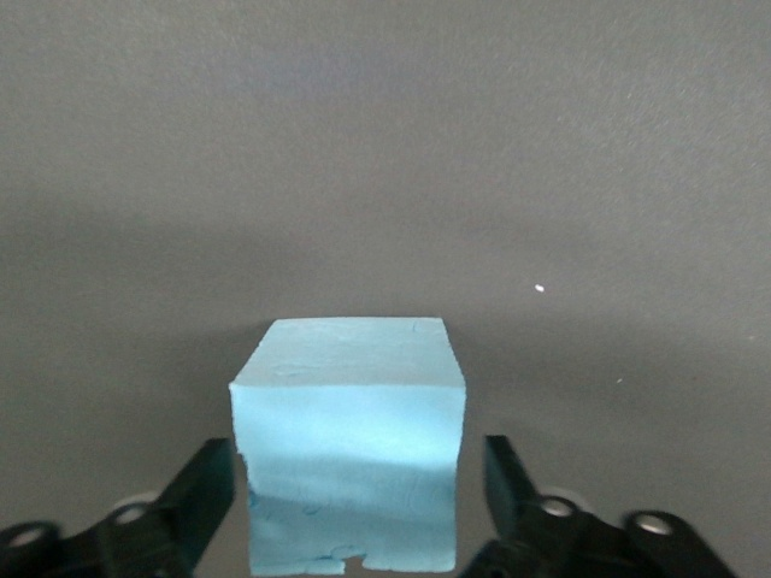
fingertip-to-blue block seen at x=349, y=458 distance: 4.6 centimetres
